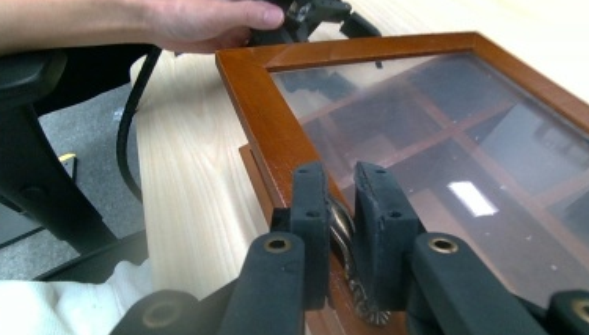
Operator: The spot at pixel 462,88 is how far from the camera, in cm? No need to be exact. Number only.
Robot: 24
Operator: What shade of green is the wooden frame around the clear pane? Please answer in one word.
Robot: Brown
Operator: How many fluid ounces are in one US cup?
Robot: 8 fluid ounces
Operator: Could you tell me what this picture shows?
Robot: A dark two-jawed gripper is holding the metal handle of a wooden box with a clear-paned lid on a light wood table, while a person's hand holds a black object nearby.
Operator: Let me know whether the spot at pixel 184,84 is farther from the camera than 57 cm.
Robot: no
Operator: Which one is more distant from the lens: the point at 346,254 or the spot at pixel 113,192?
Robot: spot at pixel 113,192
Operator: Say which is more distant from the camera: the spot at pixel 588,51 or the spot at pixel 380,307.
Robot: spot at pixel 588,51
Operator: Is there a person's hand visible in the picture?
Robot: Yes, a person's hand is visible near the top.
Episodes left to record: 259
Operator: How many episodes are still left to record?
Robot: 259 episodes
